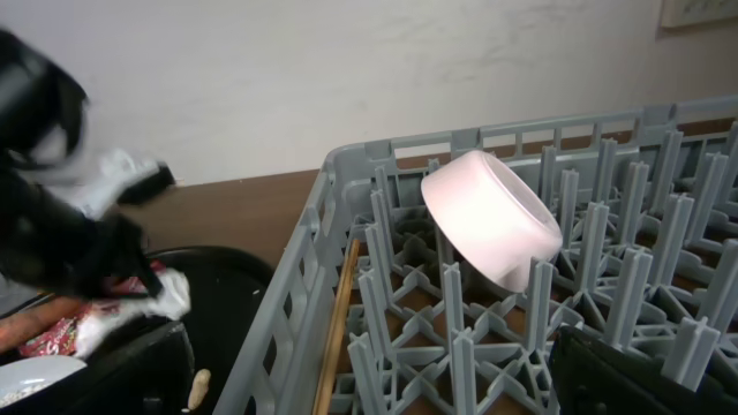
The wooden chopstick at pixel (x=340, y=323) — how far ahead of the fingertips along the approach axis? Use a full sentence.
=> Along where the gripper points, the separation between its tips and the wooden chopstick at pixel (x=340, y=323) is 0.158 meters.
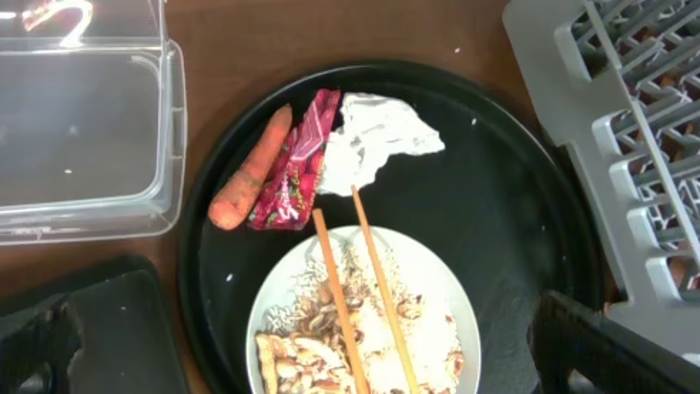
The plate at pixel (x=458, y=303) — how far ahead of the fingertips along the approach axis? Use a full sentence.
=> Along where the gripper points, the separation between its tips and the plate at pixel (x=458, y=303) is 0.221 meters.
